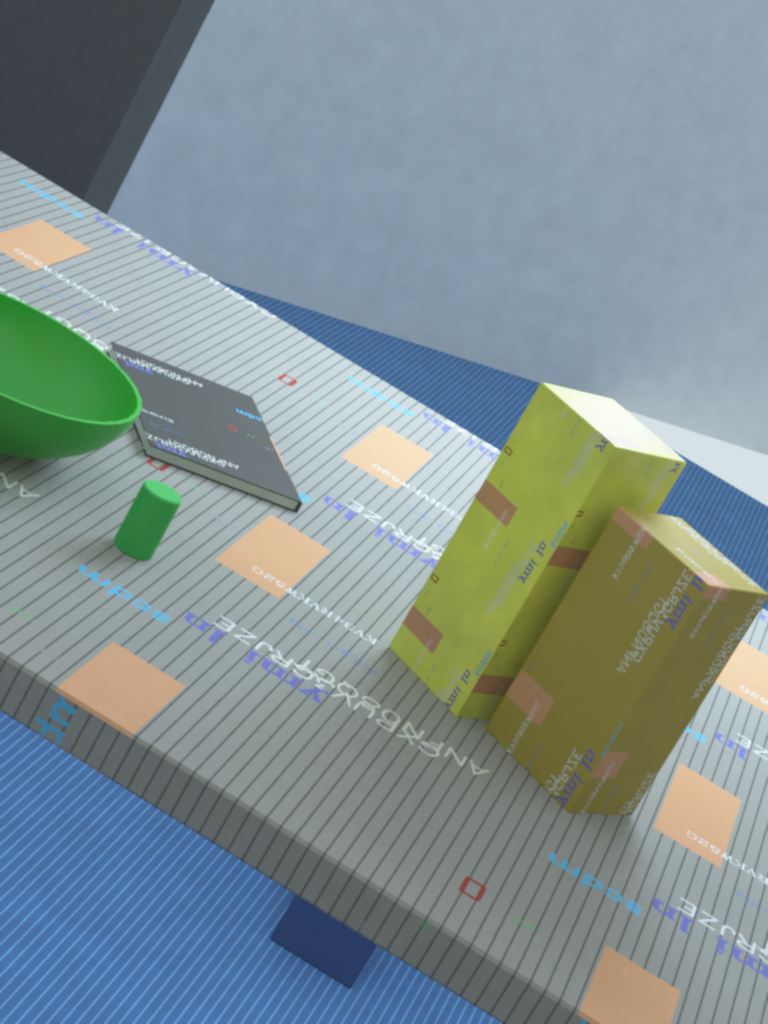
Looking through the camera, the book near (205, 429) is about six feet away.
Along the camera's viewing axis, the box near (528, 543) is five feet out.
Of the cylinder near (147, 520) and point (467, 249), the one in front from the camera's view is the cylinder near (147, 520).
